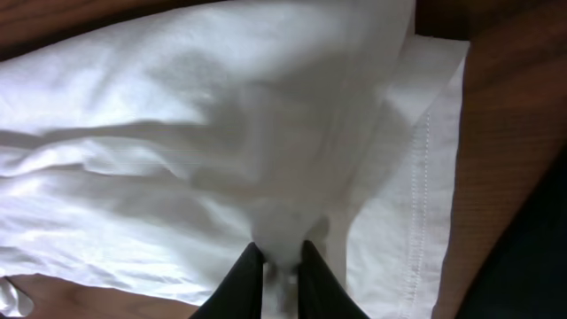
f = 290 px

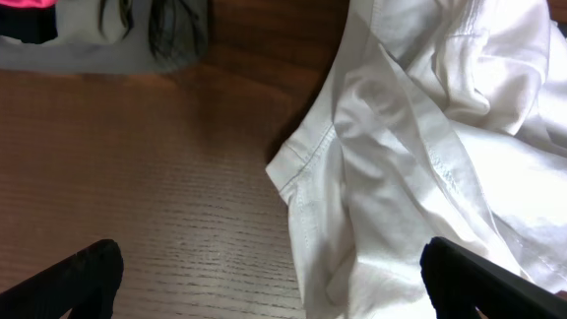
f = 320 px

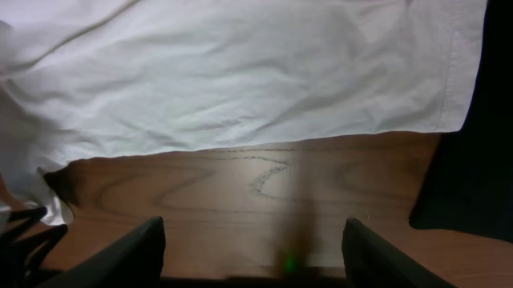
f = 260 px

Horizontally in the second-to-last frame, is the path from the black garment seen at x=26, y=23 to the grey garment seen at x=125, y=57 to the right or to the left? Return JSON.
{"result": "right"}
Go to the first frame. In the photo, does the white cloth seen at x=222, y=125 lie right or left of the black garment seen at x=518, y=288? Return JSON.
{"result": "left"}
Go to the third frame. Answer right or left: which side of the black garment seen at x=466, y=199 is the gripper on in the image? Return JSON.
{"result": "left"}
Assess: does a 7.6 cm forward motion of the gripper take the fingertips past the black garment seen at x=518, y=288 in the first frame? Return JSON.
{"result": true}
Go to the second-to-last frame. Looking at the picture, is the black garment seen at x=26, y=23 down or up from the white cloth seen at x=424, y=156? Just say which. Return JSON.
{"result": "up"}
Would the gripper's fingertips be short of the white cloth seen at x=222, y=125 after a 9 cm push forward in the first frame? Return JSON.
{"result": false}
